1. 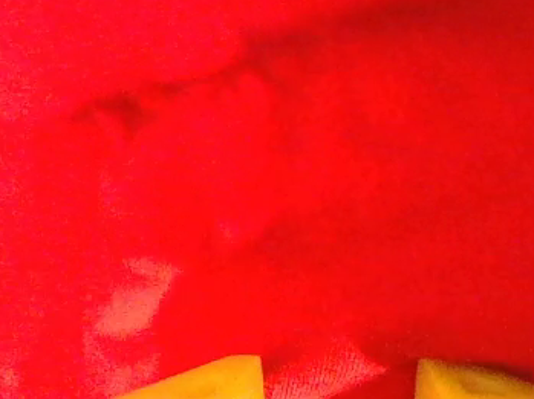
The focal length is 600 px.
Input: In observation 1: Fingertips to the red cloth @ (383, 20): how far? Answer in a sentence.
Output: It measures 0.056 metres.
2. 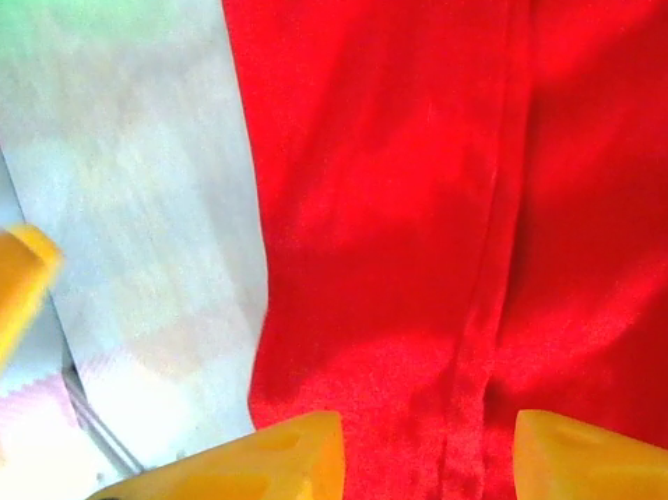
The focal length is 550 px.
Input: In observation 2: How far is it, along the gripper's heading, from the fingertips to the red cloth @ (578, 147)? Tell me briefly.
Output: Approx. 0.040 metres.
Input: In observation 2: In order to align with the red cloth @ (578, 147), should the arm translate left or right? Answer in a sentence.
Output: I'd say right.
